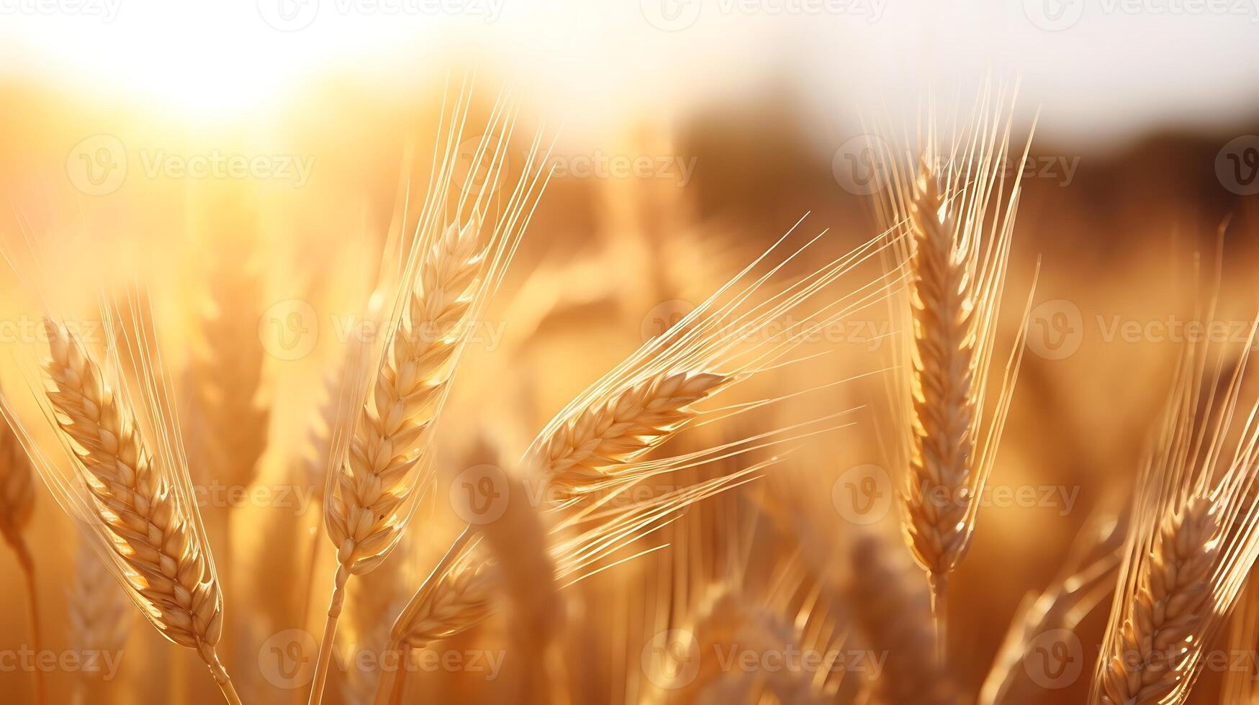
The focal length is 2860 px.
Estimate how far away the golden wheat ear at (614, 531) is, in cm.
65.2
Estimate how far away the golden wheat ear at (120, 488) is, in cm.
63.0
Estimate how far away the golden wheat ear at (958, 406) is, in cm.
65.4
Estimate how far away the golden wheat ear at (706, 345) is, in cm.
67.2
